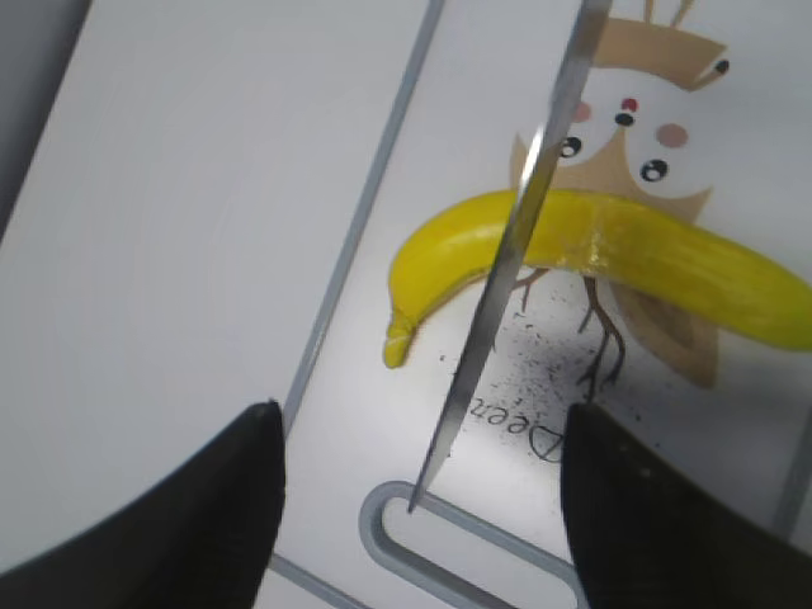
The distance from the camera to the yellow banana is 24.6 cm.
